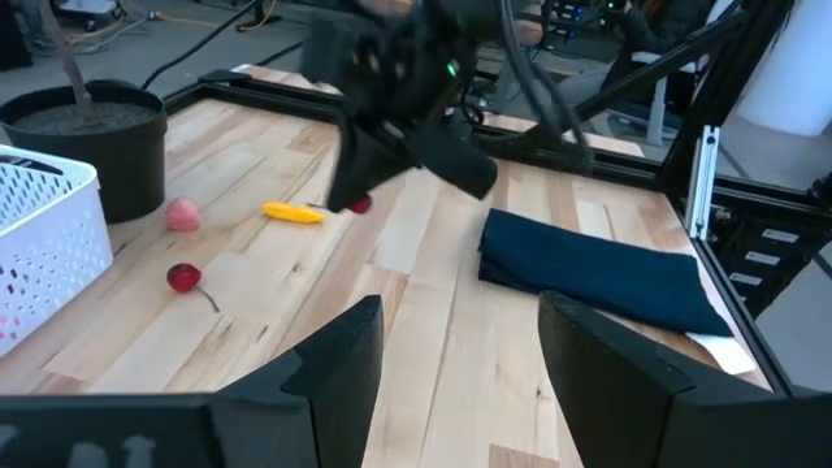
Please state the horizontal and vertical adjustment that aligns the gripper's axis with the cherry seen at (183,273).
left: 20.4 centimetres, down: 8.9 centimetres

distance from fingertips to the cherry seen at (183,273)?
about 30.9 centimetres

